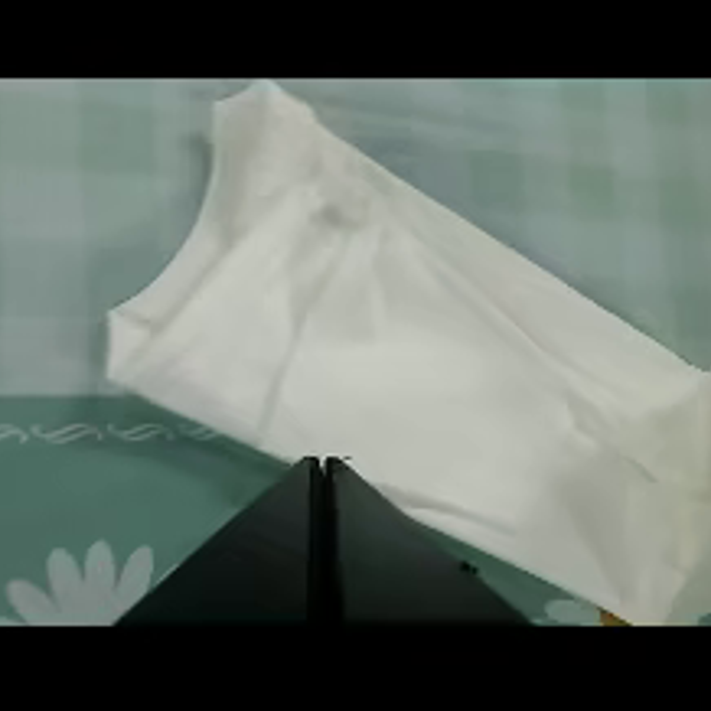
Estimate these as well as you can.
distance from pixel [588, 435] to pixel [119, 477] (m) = 0.285
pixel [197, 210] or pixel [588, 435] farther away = pixel [588, 435]
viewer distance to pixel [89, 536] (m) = 0.362
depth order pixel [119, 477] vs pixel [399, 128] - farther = pixel [399, 128]
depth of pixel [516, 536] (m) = 0.457
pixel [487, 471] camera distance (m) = 0.460
